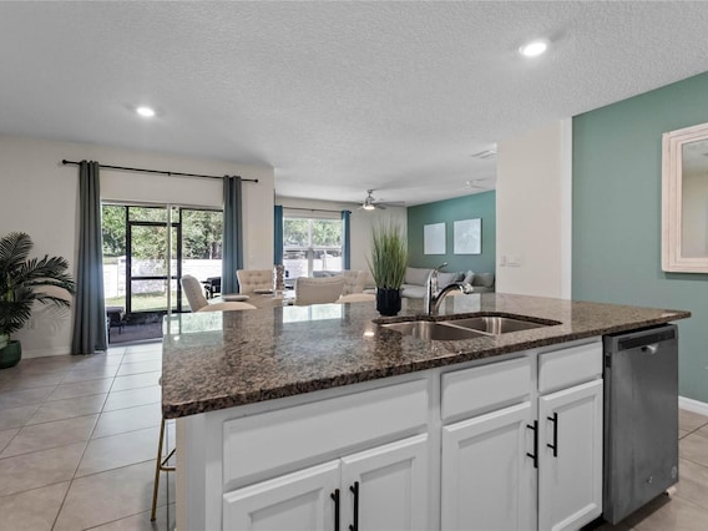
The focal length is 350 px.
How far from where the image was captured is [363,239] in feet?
28.9

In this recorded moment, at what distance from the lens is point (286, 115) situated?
11.2ft

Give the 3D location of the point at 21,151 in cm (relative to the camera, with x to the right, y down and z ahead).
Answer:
(-381, -131, 405)

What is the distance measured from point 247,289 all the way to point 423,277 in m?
4.53

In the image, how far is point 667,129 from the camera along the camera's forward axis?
284 cm

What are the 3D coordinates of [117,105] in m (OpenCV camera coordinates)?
(-2.12, -1.44, 3.18)

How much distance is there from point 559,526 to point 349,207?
7828mm

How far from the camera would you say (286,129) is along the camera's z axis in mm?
3767

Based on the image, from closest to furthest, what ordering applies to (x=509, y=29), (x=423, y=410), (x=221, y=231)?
(x=423, y=410) → (x=509, y=29) → (x=221, y=231)

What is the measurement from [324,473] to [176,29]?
250 cm

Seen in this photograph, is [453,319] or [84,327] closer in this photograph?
[453,319]

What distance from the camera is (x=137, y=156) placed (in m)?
4.59

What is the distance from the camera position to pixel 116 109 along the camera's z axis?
3.26 meters

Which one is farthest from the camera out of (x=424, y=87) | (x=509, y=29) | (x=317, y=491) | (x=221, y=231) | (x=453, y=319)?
(x=221, y=231)

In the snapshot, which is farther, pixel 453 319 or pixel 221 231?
pixel 221 231

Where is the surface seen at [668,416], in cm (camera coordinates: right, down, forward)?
(146, 70, 164)

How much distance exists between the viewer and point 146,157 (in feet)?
15.2

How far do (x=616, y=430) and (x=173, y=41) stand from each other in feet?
10.3

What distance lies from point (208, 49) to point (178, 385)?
7.67 ft

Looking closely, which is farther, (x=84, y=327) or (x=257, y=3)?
(x=84, y=327)

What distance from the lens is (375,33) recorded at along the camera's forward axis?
2.15 meters

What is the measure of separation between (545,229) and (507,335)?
2818 millimetres

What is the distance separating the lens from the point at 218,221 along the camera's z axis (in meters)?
5.20
